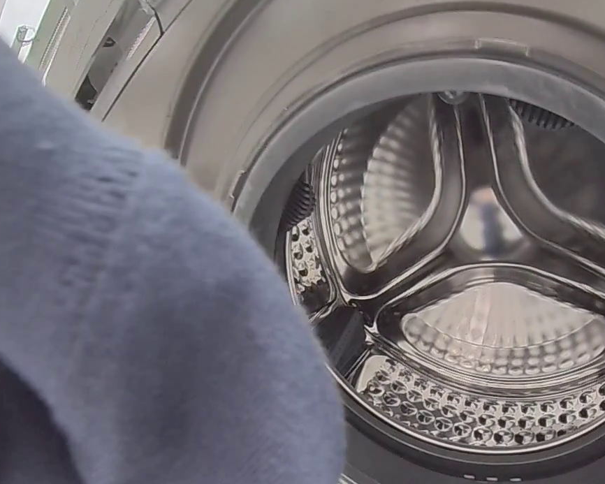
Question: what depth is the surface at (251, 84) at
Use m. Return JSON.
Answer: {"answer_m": 0.209}

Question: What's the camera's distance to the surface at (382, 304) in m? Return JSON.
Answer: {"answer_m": 0.551}

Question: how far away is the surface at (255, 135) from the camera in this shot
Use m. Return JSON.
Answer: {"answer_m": 0.219}

